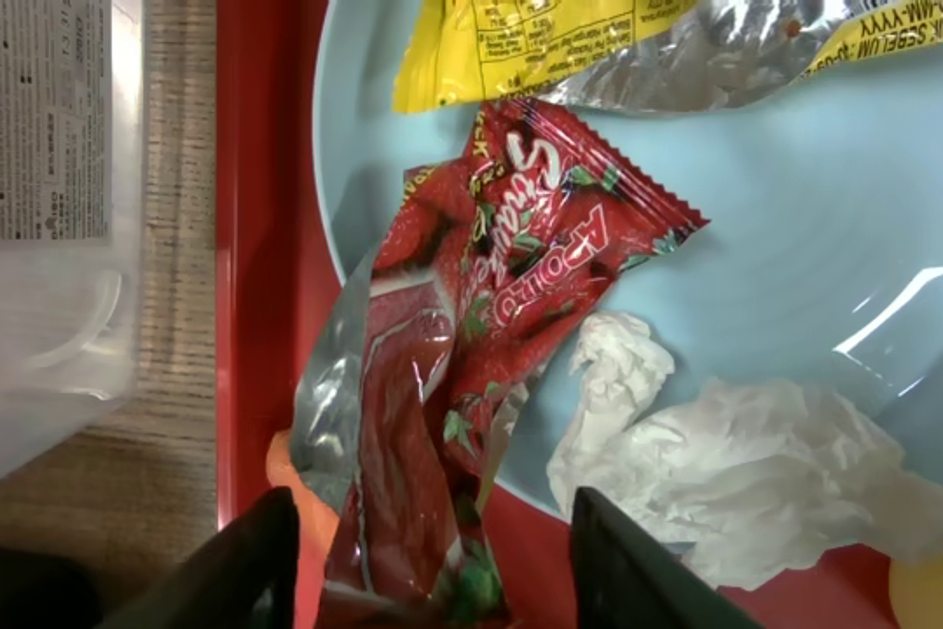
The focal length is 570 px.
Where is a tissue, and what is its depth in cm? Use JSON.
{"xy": [758, 474], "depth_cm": 11.1}
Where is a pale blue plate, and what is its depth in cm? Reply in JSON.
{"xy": [828, 289], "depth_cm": 13.7}
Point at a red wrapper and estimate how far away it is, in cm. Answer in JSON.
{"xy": [530, 219], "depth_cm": 12.5}
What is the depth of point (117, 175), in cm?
13.3
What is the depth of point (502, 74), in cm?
12.2
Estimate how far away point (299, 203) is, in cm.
14.2
